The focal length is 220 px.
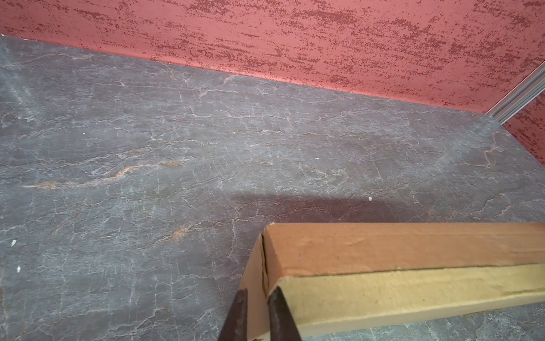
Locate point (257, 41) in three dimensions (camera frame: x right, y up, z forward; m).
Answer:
(-0.032, 0.251, 0.456)

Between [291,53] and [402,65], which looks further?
[402,65]

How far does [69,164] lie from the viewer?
25.8 centimetres

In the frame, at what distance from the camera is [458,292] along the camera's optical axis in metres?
0.112

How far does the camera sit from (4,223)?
0.203 m

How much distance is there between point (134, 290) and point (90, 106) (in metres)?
0.284

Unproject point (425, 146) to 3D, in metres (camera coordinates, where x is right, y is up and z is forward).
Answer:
(0.304, 0.043, 0.454)

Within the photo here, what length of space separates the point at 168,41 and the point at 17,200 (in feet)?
1.199

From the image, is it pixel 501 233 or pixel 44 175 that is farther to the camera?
pixel 44 175

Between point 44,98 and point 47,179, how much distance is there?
16.0 centimetres

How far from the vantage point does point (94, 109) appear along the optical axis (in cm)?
32.2

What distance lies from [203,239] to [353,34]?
0.468m

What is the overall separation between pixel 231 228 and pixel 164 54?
407 mm

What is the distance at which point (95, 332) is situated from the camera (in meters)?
0.172

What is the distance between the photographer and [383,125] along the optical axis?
18.52 inches

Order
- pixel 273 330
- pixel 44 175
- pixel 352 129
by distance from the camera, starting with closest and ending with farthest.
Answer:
pixel 273 330, pixel 44 175, pixel 352 129

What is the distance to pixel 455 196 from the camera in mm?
383

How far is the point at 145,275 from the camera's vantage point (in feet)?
0.679

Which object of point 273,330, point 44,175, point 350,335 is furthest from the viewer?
point 44,175

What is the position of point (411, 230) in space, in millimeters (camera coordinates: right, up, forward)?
(80, -32, 130)

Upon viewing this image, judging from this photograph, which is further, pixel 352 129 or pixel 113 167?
pixel 352 129

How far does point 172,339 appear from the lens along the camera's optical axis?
18.2 cm

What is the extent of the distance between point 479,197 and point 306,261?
0.457 m
